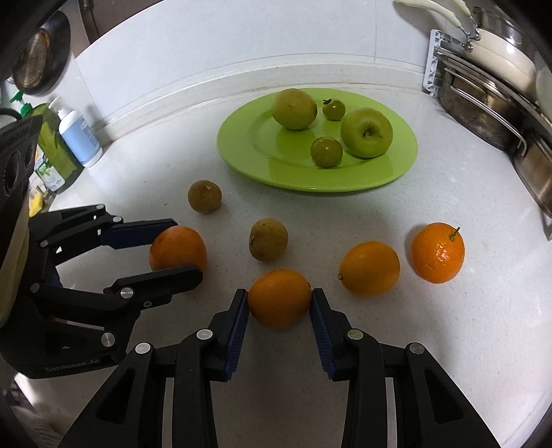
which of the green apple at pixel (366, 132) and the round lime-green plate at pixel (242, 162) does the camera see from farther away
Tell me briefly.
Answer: The round lime-green plate, it's more distant.
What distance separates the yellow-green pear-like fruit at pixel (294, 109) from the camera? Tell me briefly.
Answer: Approximately 191 mm.
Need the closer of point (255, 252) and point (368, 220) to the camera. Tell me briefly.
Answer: Point (255, 252) is in front.
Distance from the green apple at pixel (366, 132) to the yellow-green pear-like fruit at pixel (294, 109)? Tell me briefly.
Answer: Looks like 81 mm.
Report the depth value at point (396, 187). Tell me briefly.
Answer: It's 170 mm away.
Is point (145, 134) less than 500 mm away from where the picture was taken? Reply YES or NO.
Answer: YES.
